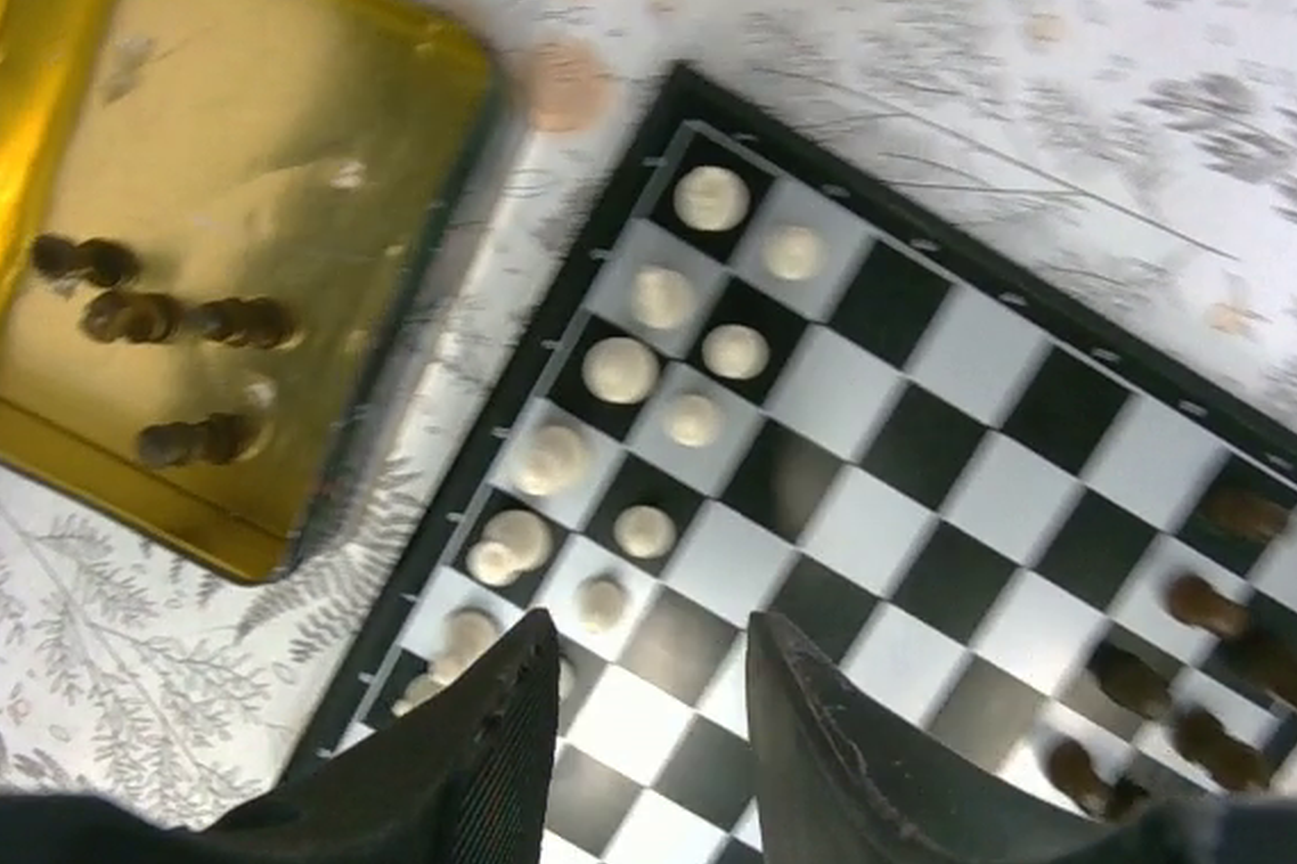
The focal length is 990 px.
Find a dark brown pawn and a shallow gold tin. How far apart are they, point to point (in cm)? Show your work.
Dark brown pawn: at (96, 261), depth ≈ 31.1 cm
Shallow gold tin: at (210, 106), depth ≈ 31.4 cm
Gap across the image ≈ 6.1 cm
Depth gap = 31.4 - 31.1 = 0.3 cm
Straight-line distance = √(gap across the image² + depth gap²) = √(6.1² + 0.3²) = 6.1 cm
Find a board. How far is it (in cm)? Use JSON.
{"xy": [960, 466], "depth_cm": 30.6}
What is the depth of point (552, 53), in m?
0.31
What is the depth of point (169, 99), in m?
0.31
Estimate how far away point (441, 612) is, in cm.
32.3
